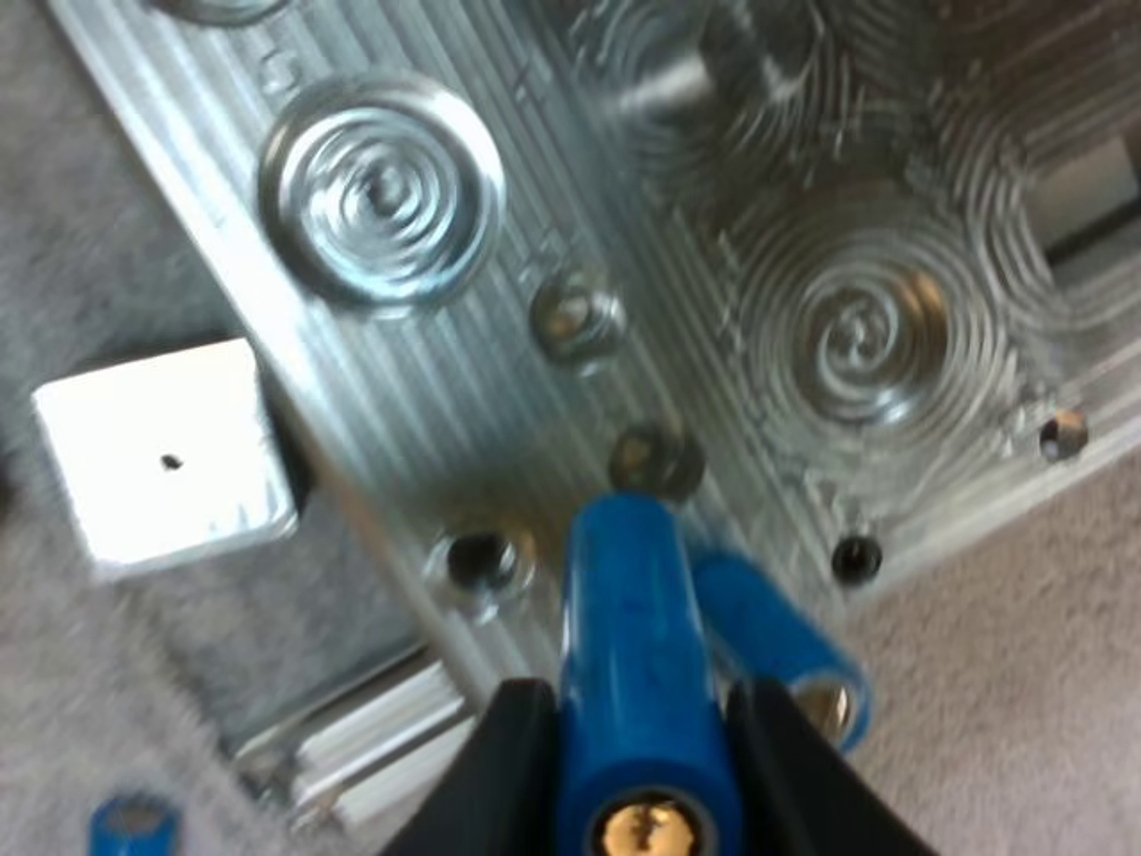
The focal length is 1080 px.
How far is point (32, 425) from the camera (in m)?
0.23
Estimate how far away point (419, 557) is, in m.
0.20
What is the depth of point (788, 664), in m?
0.17
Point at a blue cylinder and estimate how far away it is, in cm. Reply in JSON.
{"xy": [639, 730], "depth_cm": 9.3}
